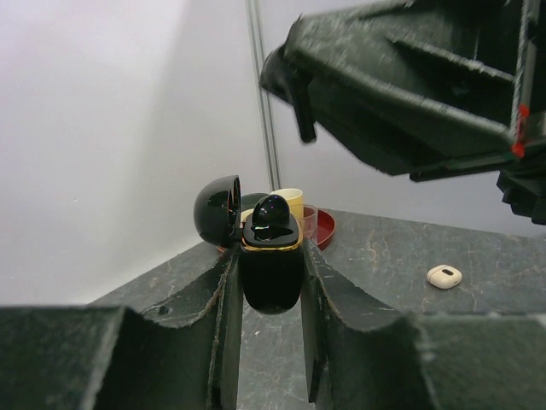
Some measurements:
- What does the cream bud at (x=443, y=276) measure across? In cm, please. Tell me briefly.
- The physical width of the cream bud at (x=443, y=276) comes out to 5.6 centimetres.
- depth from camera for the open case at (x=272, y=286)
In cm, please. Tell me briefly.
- In camera coordinates, the open case at (x=272, y=286) has a depth of 11.8 centimetres.
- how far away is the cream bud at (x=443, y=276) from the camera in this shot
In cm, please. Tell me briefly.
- Measured from the camera, the cream bud at (x=443, y=276) is 55.8 centimetres away.
